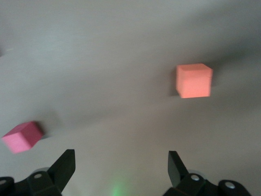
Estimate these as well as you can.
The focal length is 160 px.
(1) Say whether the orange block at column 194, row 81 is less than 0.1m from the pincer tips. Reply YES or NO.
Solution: NO
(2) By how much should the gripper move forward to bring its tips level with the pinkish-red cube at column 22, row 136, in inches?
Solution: 10.1in
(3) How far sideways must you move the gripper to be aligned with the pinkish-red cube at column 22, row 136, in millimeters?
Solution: left by 286mm
